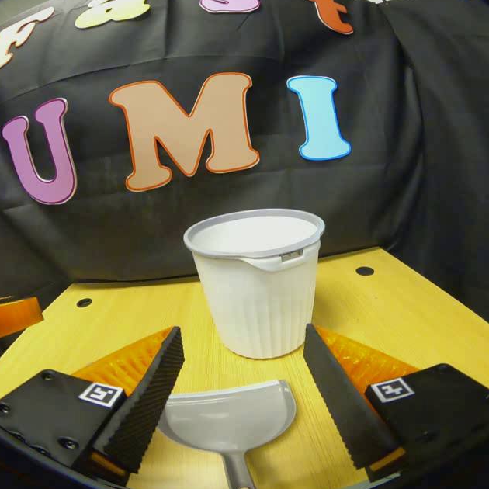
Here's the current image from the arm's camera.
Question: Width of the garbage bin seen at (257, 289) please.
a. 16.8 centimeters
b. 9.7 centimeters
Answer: a

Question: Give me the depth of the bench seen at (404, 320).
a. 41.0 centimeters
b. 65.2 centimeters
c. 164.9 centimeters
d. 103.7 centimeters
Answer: a

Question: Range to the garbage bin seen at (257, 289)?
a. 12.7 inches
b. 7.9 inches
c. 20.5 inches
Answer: a

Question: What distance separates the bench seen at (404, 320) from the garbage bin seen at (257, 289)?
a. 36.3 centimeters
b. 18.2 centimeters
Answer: a

